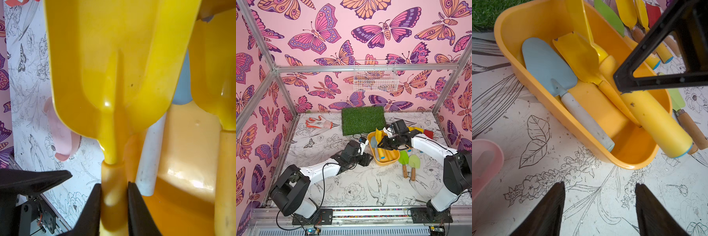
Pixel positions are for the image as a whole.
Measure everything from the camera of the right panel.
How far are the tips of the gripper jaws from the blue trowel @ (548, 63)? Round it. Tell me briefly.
Distance is 18 cm.
